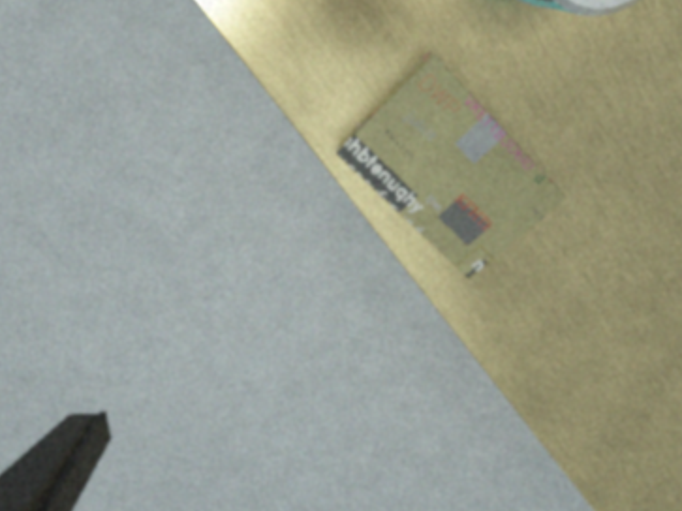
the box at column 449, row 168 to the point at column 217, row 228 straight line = 907 millimeters.
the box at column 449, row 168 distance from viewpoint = 433 millimeters.
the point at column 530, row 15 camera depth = 406 millimeters.
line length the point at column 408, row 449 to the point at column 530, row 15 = 1318 millimeters.
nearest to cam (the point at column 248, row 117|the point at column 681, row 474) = The point at column 681, row 474.
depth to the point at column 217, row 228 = 1271 millimeters.
